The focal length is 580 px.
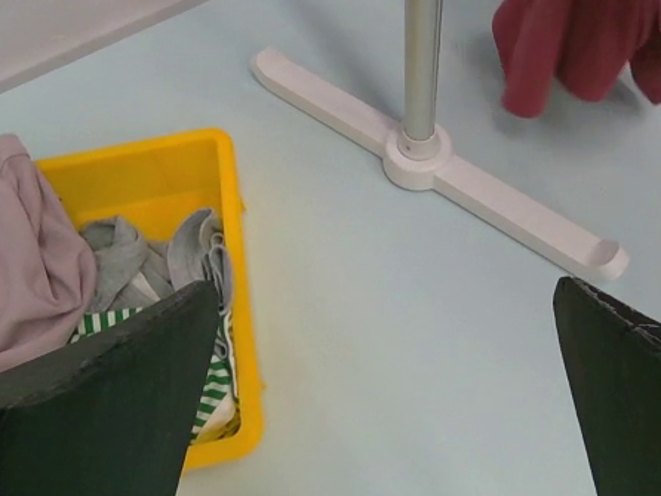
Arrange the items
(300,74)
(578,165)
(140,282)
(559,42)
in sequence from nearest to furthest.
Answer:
(559,42) < (140,282) < (578,165) < (300,74)

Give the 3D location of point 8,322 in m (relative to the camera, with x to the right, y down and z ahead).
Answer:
(-0.191, 0.044, 0.368)

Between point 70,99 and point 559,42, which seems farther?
point 70,99

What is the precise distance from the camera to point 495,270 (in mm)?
443

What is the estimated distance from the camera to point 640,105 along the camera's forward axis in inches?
19.63

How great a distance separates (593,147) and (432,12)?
0.731 ft

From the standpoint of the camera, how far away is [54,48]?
612 mm

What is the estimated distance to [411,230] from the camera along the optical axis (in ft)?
1.53

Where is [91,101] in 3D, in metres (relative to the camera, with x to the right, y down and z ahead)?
(-0.228, -0.141, 0.573)

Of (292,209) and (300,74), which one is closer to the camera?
(292,209)

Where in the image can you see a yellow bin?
(231, 308)

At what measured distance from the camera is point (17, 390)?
85 mm

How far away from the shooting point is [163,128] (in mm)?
547

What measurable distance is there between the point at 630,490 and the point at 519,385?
0.32 metres

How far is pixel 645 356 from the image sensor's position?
0.09 meters

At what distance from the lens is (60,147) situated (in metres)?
0.55

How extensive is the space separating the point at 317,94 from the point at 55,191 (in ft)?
0.76

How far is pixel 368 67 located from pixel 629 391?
49.9 cm
